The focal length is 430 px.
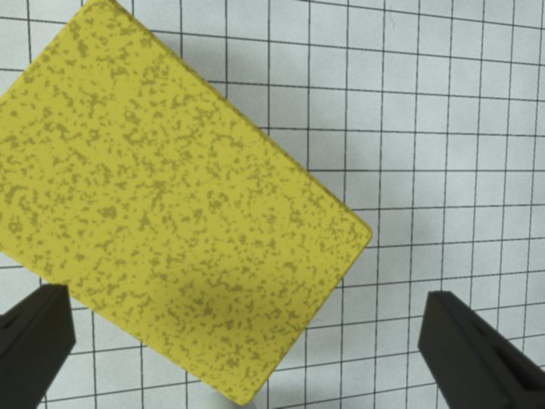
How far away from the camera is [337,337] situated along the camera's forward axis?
0.607 ft

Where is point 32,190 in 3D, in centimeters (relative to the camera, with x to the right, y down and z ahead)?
(-6.5, -0.4, 11.6)

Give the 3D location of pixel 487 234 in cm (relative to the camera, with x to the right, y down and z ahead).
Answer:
(10.2, 1.4, 20.3)

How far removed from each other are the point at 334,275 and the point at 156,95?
0.080 meters

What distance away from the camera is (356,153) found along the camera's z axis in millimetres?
180

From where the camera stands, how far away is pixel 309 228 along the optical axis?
140mm

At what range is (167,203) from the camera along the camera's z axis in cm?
12.6

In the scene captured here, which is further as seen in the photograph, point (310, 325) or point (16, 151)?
point (310, 325)

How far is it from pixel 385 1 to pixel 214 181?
11.2cm

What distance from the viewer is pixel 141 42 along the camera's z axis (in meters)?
0.121

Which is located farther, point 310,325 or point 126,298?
point 310,325

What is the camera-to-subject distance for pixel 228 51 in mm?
162

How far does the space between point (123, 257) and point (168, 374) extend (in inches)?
2.58

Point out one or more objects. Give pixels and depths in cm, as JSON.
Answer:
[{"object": "sponge", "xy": [166, 204], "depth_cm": 12.6}]

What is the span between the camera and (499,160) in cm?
20.1

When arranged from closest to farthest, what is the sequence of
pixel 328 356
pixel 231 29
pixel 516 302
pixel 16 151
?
pixel 16 151, pixel 231 29, pixel 328 356, pixel 516 302

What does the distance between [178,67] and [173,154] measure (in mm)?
25

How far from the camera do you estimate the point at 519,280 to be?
0.690 feet
